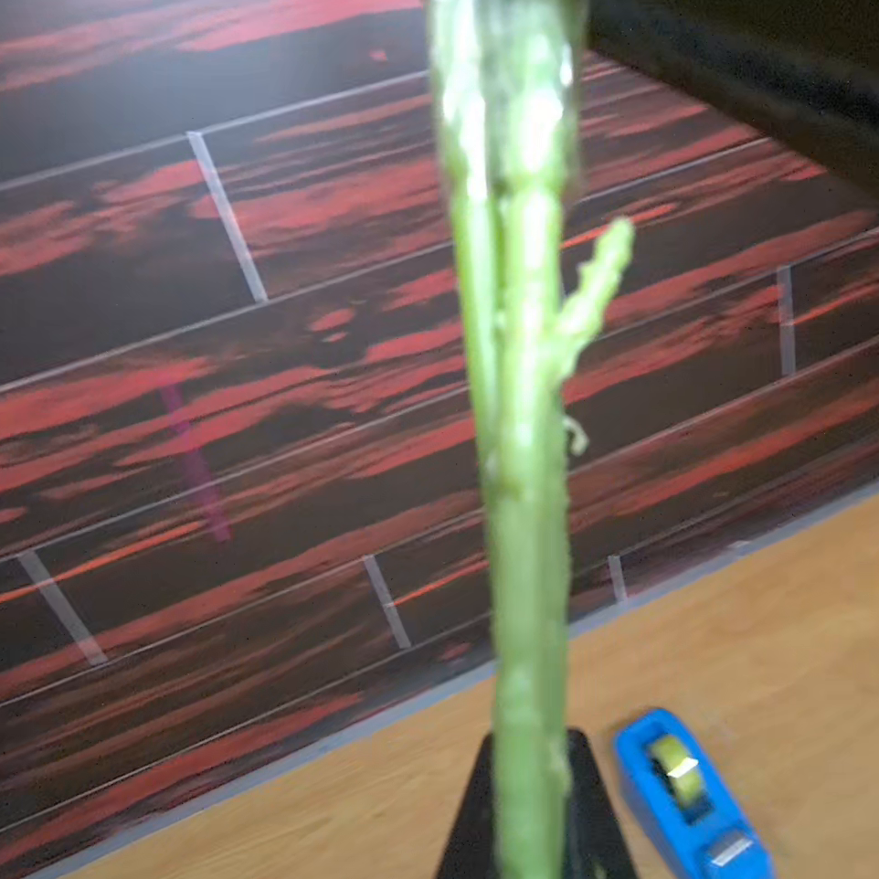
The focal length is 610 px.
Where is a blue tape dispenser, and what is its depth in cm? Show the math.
Location: (714, 851)
Endpoints: (654, 841), (729, 792)
Span in pixels = sqrt((729 - 654)^2 + (841 - 792)^2) = 90 px
Physical span ≈ 5.7 cm
Distance from the camera = focal length * physical span / span in pixels = 610 * 5.7 / 90 = 38.6 cm
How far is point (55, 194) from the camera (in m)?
0.384
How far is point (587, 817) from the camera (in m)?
0.070
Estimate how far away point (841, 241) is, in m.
0.579
